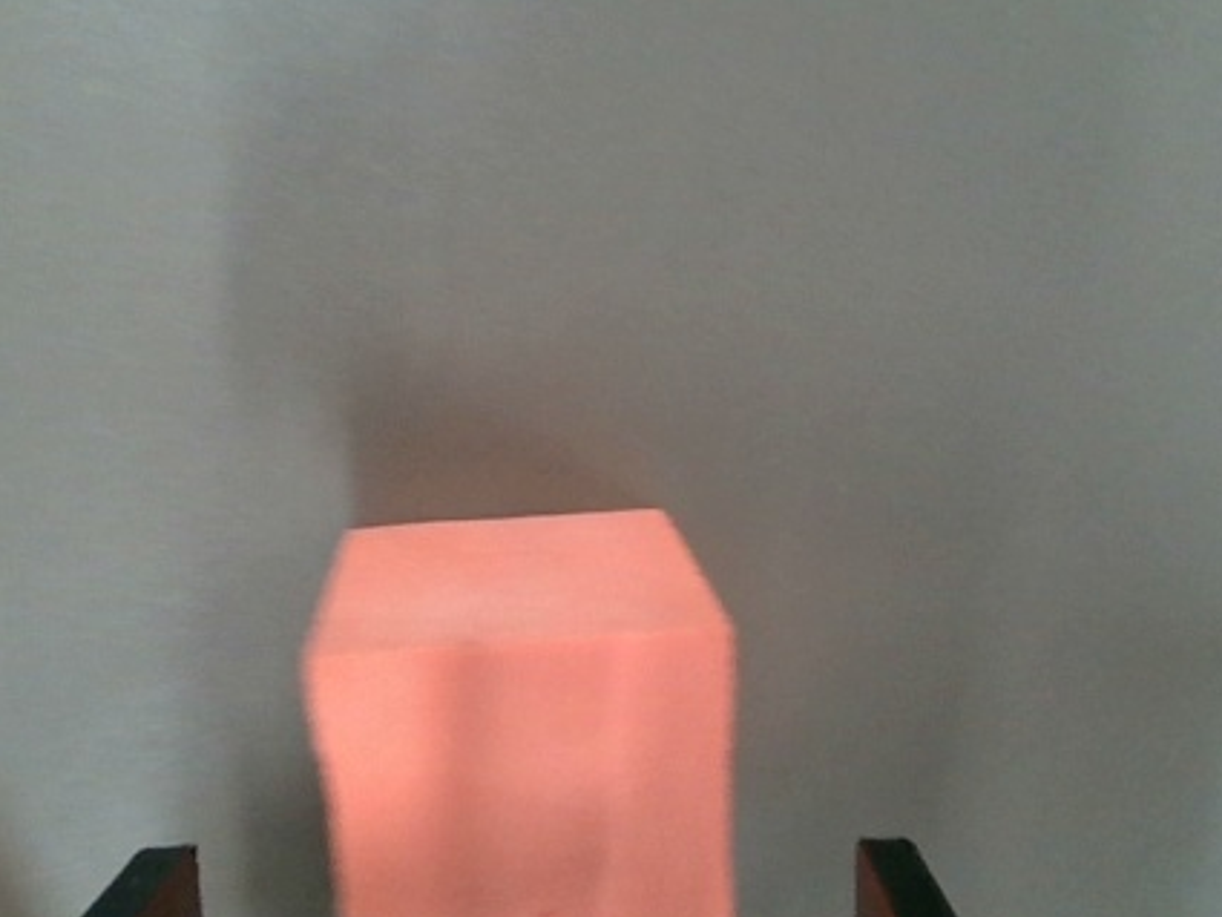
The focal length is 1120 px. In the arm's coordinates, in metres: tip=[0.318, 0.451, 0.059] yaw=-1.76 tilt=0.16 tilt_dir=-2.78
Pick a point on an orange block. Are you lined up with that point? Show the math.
Orange block: pixel (524, 754)
Going straight down, the gripper lands at: (528, 851)
Gap right in the image ≈ 0.000 m
Gap up in the image ≈ 0.016 m
Image right, in the arm's axes = (cos(yaw), sin(yaw)) = (cos(-1.76), sin(-1.76)) = (-0.188, -0.982)
Image up, in the arm's axes = (-sin(yaw), cos(yaw)) = (0.982, -0.188)
Move = gap right × image right + gap up × image up = 0.000 × (-0.188, -0.982) + 0.016 × (0.982, -0.188) = (0.016, -0.003) m
Goal = tip + move = (0.318, 0.451) + (0.016, -0.003) = (0.334, 0.448) m
Length of the move = √(0.016² + (-0.003)²) = 0.016 m
Lined up (within 0.02 m)? 0.016 < 0.02, so yes
